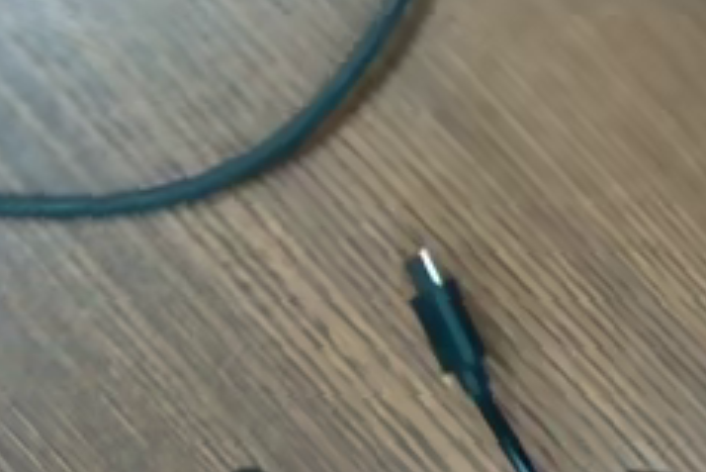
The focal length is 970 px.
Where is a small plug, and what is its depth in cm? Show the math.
Position in the image: (443, 313)
Opposite edges: (417, 255), (479, 399)
Apparent size = √((479 − 417)² + (399 − 255)²) = 157 px
Physical size ≈ 3.1 cm
Depth = focal length × physical size ÷ apparent size = 970 × 3.1 ÷ 157 = 19.2 cm
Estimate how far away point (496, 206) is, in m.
0.191
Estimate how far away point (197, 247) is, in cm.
18.9
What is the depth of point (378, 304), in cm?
19.0
